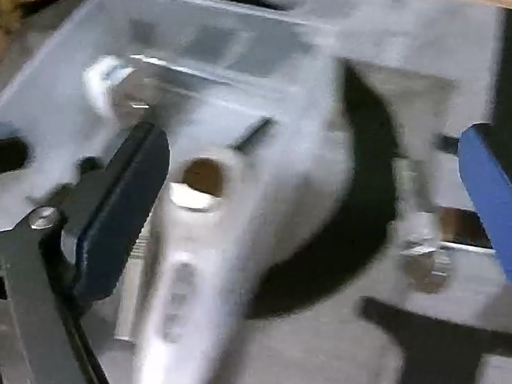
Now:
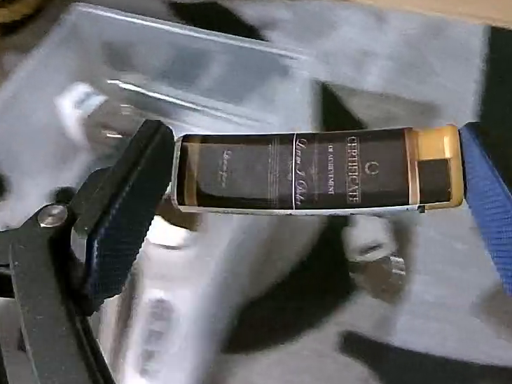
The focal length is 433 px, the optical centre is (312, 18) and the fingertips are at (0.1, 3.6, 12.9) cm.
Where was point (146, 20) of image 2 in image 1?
out of view
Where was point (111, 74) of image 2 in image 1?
[136, 49]
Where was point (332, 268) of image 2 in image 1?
[354, 235]
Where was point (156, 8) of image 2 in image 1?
out of view
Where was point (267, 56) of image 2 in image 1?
[290, 33]
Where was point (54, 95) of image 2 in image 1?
[81, 68]
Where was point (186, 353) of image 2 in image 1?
[208, 317]
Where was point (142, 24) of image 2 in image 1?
out of view
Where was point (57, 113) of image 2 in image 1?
[83, 85]
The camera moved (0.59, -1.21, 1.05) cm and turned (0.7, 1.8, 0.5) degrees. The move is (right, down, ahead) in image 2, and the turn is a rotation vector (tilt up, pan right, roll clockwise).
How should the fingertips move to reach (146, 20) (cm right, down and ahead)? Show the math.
Match in image 1: out of view, so can't triangulate
Depth ≈ 23.7 cm
Right of the camera ≈ -9.6 cm
Down from the camera ≈ 0.1 cm
From the fingertips = (right, down, depth) − fingertips = (-9.6, 0.1, 23.7) − (0.1, 3.6, 12.9) = (-9.7, -3.5, 10.8) cm
Between the fingers? no
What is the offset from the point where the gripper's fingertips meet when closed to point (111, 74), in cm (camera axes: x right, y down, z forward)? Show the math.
Match in image 1: (136, 49)
Lens distortion: too large to triangulate
Depth ≈ 28.2 cm
Right of the camera ≈ -14.2 cm
Down from the camera ≈ 4.0 cm
From the fingertips = (right, down, depth) − fingertips = (-14.2, 4.0, 28.2) − (0.1, 3.6, 12.9) = (-14.3, 0.4, 15.3) cm
Between the fingers? no
